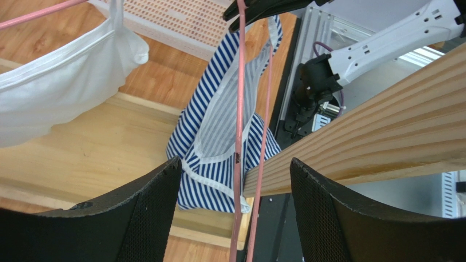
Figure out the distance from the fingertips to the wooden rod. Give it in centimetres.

8.8cm.

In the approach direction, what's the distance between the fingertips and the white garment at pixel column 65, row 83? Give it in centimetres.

12.5cm.

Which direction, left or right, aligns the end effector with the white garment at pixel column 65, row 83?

Left.

